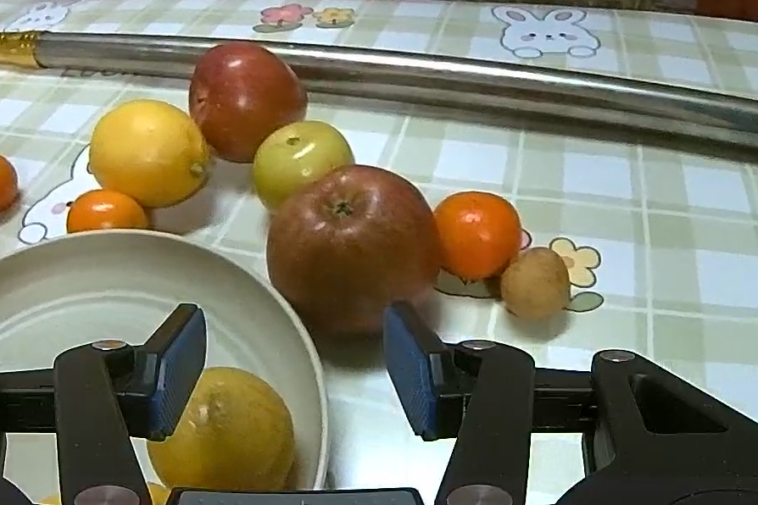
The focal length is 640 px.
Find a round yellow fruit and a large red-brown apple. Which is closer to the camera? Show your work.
Round yellow fruit: pixel (147, 151), depth ≈ 29.4 cm
Large red-brown apple: pixel (354, 242), depth ≈ 21.8 cm
Comparison: 21.8 < 29.4
Closer: large red-brown apple
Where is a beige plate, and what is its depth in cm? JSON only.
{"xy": [43, 300], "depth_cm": 26.7}
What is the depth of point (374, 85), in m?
0.36
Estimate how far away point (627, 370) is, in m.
0.08
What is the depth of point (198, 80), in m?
0.33
